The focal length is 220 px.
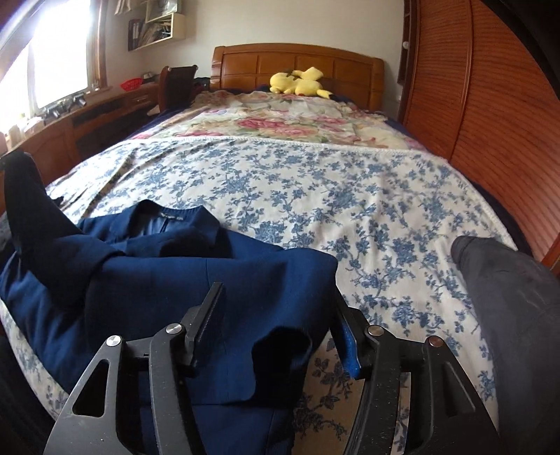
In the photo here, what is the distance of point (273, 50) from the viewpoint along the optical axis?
1.319 meters

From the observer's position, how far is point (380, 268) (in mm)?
284

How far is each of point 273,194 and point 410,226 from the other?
0.912ft

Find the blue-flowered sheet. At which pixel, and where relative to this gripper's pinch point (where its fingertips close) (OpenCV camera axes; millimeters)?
[315, 182], offset (91, -147, 339)

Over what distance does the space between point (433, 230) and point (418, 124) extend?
110.9cm

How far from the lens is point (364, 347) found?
0.220ft

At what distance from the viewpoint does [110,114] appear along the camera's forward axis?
1008 millimetres

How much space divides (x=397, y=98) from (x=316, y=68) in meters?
0.789

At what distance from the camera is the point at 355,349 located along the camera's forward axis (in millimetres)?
66

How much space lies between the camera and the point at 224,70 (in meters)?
1.449

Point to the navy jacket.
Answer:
[182, 280]

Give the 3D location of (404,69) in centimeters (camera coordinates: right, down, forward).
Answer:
(109.0, -136.0, 115.8)

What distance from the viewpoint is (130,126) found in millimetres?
1246

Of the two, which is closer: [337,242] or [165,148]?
[337,242]

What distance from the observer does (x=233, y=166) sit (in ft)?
1.730

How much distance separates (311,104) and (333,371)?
57.34 inches

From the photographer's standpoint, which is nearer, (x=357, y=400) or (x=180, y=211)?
(x=357, y=400)

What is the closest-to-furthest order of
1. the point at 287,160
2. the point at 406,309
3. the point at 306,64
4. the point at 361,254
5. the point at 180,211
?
1. the point at 406,309
2. the point at 361,254
3. the point at 180,211
4. the point at 287,160
5. the point at 306,64

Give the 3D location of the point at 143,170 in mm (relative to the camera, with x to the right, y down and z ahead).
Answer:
(-371, -174, 511)

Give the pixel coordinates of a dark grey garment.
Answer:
[504,280]
